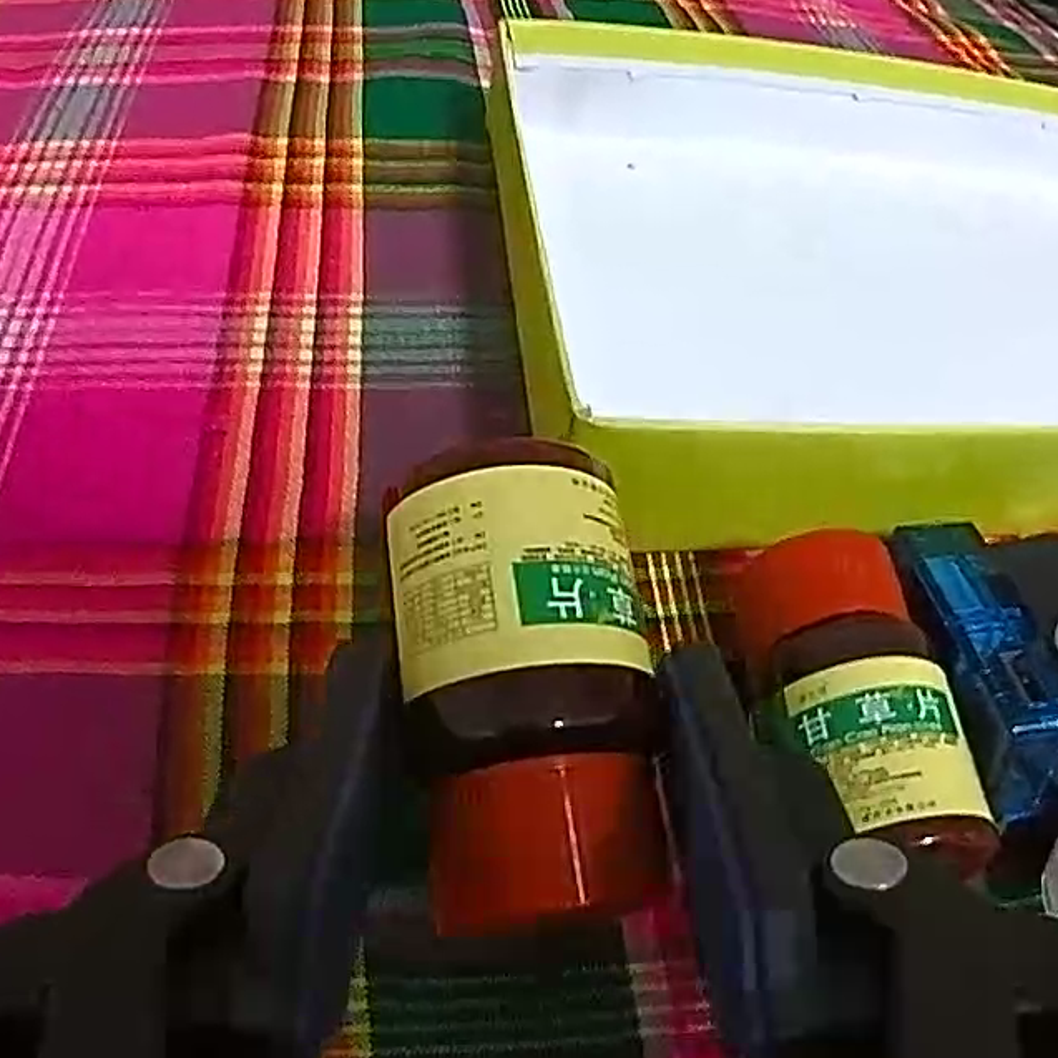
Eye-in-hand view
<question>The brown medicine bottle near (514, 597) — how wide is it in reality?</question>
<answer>2.8 cm</answer>
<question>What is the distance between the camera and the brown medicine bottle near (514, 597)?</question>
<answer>11.1 cm</answer>
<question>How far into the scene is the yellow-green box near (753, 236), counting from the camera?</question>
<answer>25.7 cm</answer>
